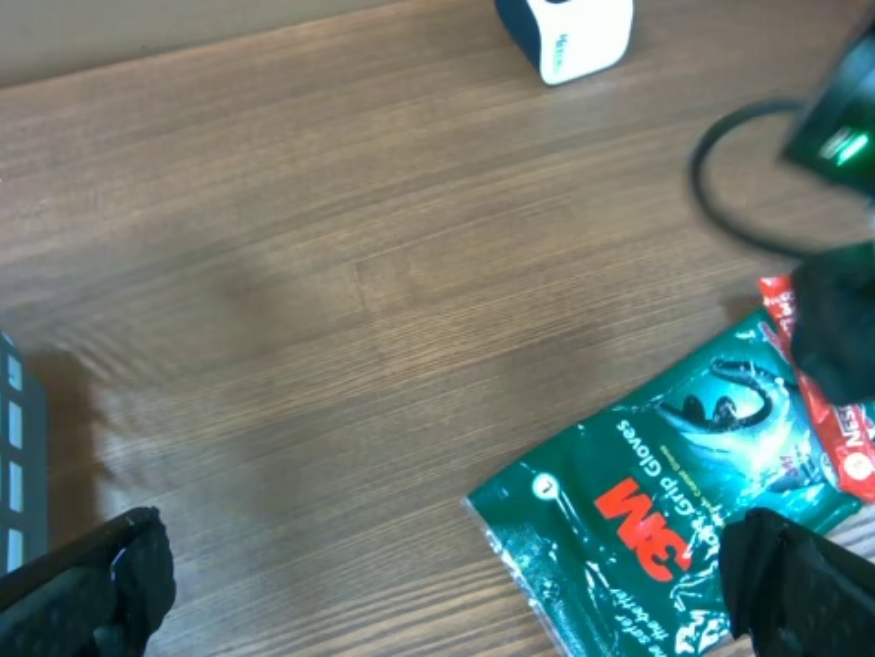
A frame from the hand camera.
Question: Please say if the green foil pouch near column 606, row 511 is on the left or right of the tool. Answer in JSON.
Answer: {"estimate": "right"}

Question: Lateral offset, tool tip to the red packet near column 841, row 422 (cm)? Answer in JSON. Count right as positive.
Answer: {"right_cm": 24.0}

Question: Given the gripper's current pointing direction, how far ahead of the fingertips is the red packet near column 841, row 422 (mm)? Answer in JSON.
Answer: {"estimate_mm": 231}

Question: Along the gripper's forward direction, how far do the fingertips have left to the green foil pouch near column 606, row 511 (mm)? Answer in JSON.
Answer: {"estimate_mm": 190}

